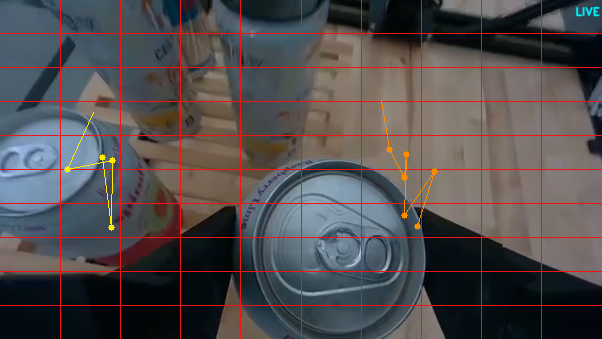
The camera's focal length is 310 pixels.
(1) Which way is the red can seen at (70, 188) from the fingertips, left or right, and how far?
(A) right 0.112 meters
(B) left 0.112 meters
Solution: B
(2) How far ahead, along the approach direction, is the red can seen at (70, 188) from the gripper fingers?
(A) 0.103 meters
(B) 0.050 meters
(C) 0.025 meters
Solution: C
